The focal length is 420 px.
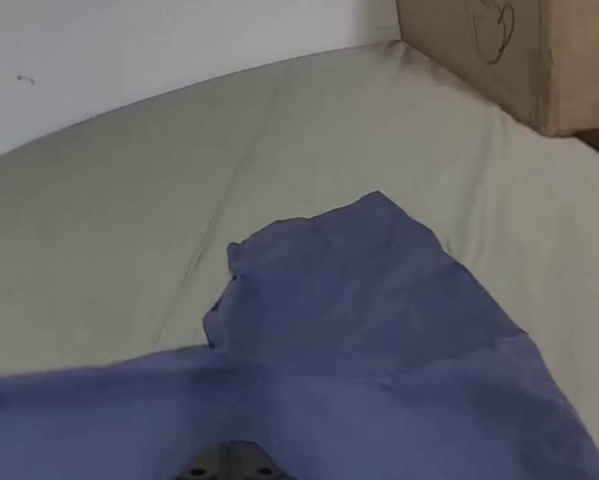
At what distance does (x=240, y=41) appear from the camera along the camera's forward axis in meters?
0.923

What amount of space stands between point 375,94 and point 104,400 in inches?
22.72

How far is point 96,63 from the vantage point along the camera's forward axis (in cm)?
89.1

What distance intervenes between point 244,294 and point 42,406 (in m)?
0.179

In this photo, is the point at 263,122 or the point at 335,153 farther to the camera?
the point at 263,122

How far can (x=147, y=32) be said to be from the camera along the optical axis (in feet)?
2.866

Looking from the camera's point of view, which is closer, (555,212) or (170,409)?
(170,409)

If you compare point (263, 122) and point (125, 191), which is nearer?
point (125, 191)

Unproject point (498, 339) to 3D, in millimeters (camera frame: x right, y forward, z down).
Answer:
(129, 248, 60)

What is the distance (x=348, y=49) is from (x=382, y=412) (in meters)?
0.891

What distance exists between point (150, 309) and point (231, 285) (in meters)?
0.076

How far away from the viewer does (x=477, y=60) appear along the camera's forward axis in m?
0.599

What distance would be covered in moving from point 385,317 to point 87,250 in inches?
13.34

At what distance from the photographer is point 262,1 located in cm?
87.4

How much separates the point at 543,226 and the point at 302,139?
1.043 ft

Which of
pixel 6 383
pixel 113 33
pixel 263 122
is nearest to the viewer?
pixel 6 383

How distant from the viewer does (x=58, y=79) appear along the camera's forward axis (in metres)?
0.893

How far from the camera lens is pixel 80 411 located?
251 millimetres

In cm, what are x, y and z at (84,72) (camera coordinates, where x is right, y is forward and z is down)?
(-51.3, 89.8, -42.9)

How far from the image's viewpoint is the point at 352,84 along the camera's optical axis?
705 mm

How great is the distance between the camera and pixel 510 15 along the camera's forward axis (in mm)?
463

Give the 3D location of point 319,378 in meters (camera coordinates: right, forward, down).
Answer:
(0.013, 0.243, 0.082)

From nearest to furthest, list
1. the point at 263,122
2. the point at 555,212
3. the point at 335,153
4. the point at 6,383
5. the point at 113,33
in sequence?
the point at 6,383 → the point at 555,212 → the point at 335,153 → the point at 263,122 → the point at 113,33
